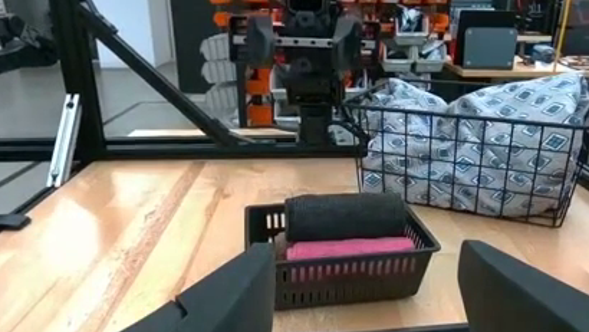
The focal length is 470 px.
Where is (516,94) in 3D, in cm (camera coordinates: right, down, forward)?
(27.2, -8.8, 55.6)

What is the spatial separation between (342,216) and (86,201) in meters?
0.385

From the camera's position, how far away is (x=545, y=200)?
501 millimetres

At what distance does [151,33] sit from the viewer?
4.832 meters

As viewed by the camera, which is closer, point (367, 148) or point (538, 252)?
point (538, 252)

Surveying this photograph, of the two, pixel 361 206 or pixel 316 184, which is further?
pixel 316 184

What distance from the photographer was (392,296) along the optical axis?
38.8cm

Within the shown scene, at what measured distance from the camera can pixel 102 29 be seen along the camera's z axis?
72.2cm

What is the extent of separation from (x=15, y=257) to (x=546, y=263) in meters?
0.530

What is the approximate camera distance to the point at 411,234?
414mm

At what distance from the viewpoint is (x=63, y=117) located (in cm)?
72.6

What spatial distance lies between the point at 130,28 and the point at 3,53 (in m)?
4.373

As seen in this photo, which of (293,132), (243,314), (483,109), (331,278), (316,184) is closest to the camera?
(243,314)

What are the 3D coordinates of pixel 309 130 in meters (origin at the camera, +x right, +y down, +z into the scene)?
(0.026, -0.058, 0.761)

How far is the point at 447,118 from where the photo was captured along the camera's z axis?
52.6 cm

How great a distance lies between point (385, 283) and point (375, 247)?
31 millimetres

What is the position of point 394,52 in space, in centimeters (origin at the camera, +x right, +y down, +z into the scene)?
(52.7, -59.2, 243.5)

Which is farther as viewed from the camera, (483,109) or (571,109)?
(483,109)

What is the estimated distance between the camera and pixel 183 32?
455.8 centimetres

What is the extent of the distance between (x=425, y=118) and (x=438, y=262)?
0.178 meters

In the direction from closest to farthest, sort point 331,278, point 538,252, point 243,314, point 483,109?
point 243,314, point 331,278, point 538,252, point 483,109

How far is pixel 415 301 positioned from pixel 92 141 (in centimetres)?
59.5

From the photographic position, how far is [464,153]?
0.528m
